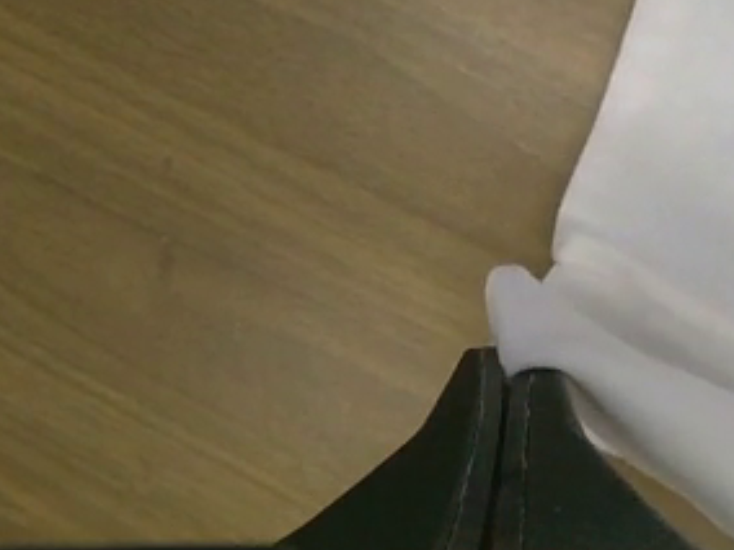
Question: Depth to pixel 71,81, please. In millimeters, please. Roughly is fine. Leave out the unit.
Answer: 284

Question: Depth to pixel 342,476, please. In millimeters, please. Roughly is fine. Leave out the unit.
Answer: 277

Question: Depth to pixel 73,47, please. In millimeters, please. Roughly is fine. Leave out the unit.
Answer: 282

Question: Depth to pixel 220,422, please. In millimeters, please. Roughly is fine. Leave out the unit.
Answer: 284

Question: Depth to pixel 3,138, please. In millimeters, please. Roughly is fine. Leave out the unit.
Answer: 291

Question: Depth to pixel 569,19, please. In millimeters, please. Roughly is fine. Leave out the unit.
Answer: 246

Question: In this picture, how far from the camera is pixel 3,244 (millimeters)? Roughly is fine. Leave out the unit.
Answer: 294

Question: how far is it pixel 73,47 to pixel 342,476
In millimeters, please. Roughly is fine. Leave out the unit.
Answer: 134

